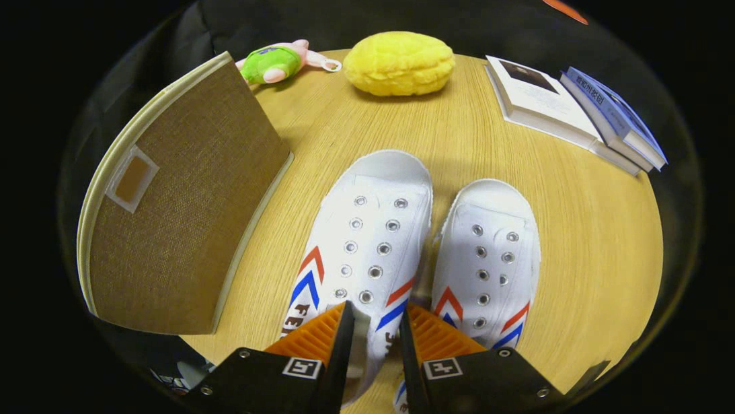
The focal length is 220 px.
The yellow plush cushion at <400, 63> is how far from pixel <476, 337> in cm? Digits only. 31.9
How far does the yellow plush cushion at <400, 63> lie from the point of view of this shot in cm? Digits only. 21.5
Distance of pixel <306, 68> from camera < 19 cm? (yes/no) no
